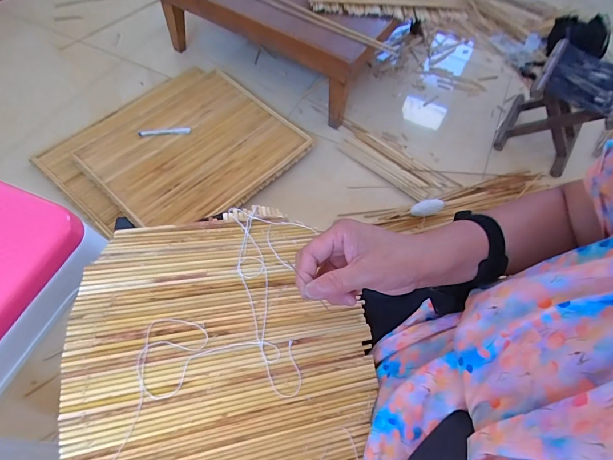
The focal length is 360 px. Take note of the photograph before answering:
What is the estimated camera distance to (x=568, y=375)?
21.7 cm

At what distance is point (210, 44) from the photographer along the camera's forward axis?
107.2 cm

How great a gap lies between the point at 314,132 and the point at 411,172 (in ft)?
0.941

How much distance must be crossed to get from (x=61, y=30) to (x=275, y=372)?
52.72 inches

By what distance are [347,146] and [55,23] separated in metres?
1.026

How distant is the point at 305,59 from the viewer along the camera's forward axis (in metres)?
0.906

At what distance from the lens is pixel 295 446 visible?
0.327 meters

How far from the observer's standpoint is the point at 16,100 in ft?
3.510

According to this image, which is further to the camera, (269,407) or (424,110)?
(424,110)

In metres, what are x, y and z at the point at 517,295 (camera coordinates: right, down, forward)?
(0.163, 0.050, 0.277)

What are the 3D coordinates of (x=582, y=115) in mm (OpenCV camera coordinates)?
(722, -301, 940)

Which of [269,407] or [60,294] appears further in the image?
[60,294]

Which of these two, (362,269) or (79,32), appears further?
(79,32)

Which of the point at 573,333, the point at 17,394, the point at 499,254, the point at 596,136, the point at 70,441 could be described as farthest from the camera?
the point at 596,136

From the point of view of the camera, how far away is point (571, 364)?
0.710ft

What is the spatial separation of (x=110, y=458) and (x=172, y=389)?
0.065 metres

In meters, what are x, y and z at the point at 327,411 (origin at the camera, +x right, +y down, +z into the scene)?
(0.020, 0.174, 0.345)

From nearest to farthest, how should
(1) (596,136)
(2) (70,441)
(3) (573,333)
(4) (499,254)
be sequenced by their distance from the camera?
(3) (573,333) → (2) (70,441) → (4) (499,254) → (1) (596,136)

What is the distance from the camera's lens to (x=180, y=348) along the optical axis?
13.19 inches

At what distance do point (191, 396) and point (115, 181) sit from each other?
69.2cm

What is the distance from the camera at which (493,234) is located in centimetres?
34.4

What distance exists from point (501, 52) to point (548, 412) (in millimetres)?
1437

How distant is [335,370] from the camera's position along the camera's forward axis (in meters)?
0.363
